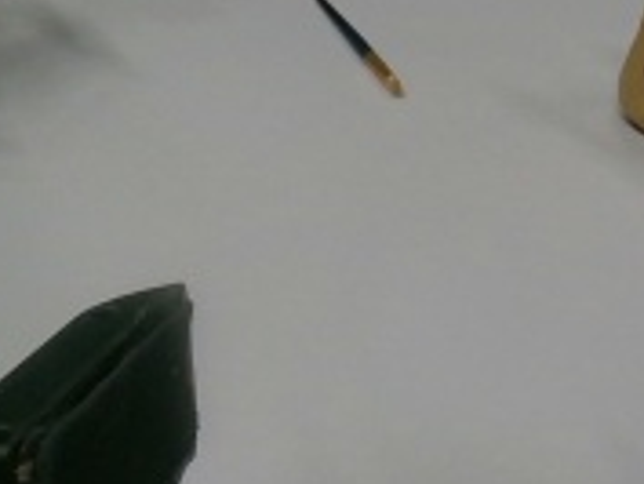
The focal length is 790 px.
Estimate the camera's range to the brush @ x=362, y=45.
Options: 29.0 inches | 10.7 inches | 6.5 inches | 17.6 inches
17.6 inches
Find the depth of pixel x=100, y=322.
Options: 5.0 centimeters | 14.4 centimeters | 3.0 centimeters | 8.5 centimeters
8.5 centimeters
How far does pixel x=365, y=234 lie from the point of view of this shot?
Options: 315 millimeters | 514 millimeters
315 millimeters
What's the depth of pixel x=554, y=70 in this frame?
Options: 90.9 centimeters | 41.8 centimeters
41.8 centimeters
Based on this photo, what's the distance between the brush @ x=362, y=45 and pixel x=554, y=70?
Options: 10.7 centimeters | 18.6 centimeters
10.7 centimeters
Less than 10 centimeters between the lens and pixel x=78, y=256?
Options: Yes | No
No
